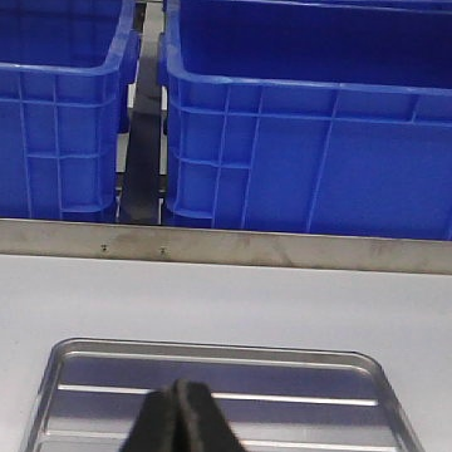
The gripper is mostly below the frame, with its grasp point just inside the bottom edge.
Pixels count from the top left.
**Question:** What is the Euclidean distance from the gripper fingertips to the tray located at x=319, y=419?
**Answer:** 29.1 cm from the fingertips.

